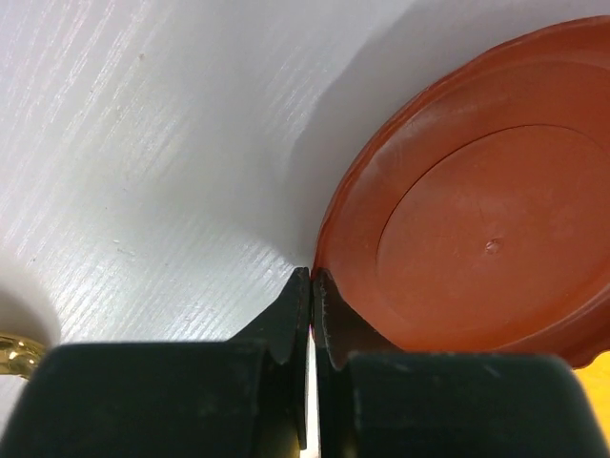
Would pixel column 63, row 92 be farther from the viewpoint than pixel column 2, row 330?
nope

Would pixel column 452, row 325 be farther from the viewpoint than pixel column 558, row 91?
yep

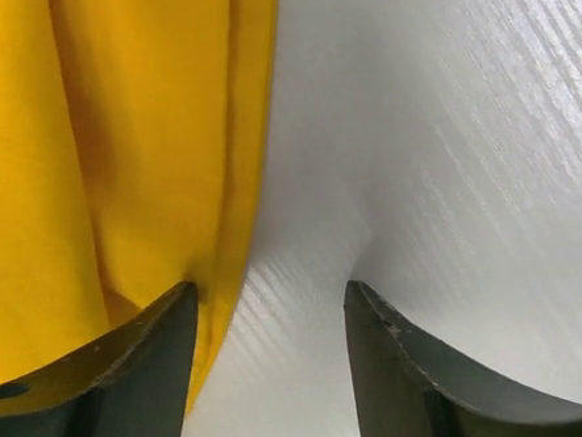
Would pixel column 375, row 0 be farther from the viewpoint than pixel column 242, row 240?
nope

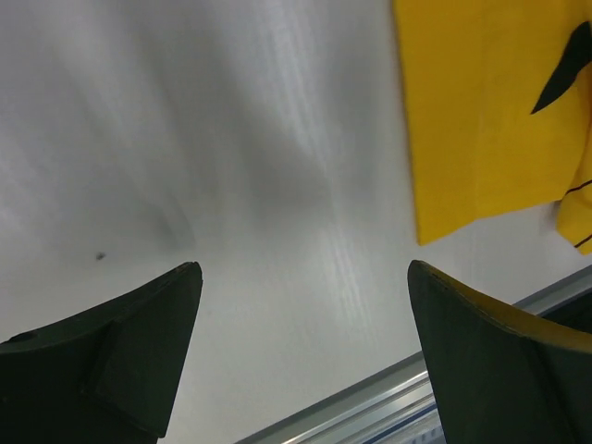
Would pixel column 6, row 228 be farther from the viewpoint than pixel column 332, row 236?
nope

